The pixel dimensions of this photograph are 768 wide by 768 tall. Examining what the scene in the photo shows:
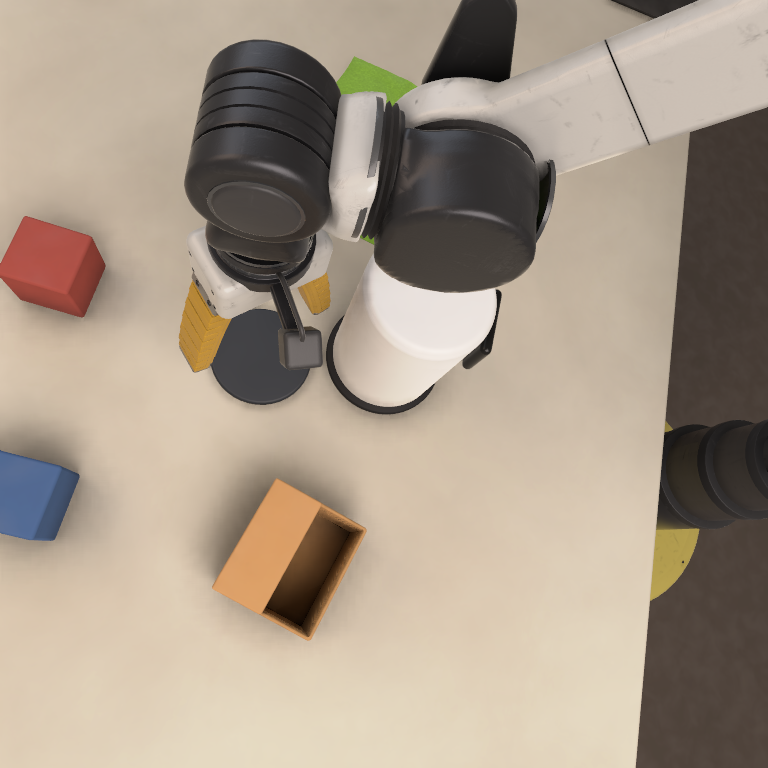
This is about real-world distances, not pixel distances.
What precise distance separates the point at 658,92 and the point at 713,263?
5.666ft

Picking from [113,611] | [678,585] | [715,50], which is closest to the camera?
[715,50]

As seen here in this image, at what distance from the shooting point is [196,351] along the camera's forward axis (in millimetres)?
477

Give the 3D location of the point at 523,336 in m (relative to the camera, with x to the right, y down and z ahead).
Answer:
(0.158, -0.054, 0.672)

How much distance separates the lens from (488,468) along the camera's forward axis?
622 mm

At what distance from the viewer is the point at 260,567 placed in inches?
18.86

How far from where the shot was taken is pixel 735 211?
1819 mm

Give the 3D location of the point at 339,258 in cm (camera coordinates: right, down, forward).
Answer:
(-4.8, -13.7, 64.6)

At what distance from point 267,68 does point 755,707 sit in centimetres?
174.3

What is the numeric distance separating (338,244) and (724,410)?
1.395 meters

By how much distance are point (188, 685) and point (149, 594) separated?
84 mm

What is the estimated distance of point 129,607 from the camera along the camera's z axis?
20.26 inches

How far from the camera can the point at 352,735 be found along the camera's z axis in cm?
52.8

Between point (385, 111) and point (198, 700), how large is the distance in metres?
0.487

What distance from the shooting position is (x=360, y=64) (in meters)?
0.718

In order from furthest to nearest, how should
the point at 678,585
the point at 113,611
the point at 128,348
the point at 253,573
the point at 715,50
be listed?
the point at 678,585 > the point at 128,348 > the point at 113,611 > the point at 253,573 > the point at 715,50

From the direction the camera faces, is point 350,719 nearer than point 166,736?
No

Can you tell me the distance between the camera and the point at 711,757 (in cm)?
136.1

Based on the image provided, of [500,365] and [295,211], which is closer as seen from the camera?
[295,211]

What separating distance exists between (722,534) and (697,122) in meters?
1.525

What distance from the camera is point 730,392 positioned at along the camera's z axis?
5.375ft

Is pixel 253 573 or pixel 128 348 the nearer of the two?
pixel 253 573

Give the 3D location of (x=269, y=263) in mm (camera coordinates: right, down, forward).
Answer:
(-70, -73, 360)
